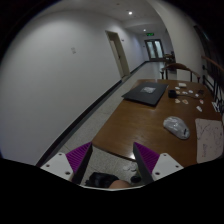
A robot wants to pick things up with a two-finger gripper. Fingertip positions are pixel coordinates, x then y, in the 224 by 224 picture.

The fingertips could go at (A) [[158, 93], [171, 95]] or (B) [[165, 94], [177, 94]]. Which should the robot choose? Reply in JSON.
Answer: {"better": "B", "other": "finger_hits_object"}

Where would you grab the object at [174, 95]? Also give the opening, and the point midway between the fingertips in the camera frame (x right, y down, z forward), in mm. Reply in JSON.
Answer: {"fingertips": [[165, 94], [178, 96]], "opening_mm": 88, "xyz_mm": [357, -98, 423]}

